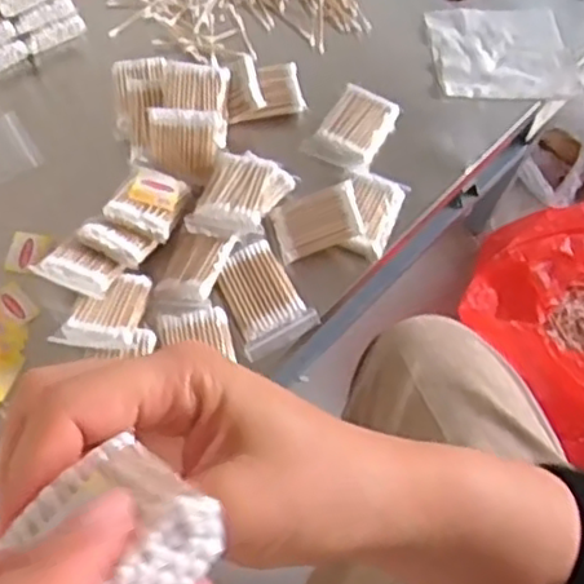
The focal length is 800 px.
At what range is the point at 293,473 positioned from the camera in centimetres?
24.6

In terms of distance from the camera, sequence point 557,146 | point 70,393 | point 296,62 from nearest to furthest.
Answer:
point 70,393 → point 296,62 → point 557,146

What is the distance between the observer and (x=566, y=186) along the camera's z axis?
1.203m

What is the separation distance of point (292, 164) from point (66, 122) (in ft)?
0.759

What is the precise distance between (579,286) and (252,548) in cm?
101.8

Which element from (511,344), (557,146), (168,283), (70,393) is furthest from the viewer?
(557,146)

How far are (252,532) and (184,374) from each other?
51 mm

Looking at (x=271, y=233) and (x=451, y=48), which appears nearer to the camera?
(x=271, y=233)

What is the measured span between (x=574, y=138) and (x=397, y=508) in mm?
1130

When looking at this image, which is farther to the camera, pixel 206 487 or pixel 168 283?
pixel 168 283

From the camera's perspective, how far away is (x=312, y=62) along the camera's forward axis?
79.0 cm

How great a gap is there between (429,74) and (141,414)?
635mm

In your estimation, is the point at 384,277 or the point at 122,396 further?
the point at 384,277

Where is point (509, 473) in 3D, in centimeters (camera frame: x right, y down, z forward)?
(7.5, 6.2, 28.4)

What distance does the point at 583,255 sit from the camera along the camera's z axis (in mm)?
1115

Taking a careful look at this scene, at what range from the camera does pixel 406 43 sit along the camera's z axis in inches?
32.17

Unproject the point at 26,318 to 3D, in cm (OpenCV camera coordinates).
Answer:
(-21.7, 2.1, 65.7)

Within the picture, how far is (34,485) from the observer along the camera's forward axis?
22.9 cm

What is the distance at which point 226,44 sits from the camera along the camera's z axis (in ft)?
2.586

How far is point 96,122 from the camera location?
792mm

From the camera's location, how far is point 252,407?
25.0 centimetres

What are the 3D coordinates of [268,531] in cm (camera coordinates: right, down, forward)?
(-0.7, 7.1, 24.3)

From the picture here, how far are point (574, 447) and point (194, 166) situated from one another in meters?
0.715
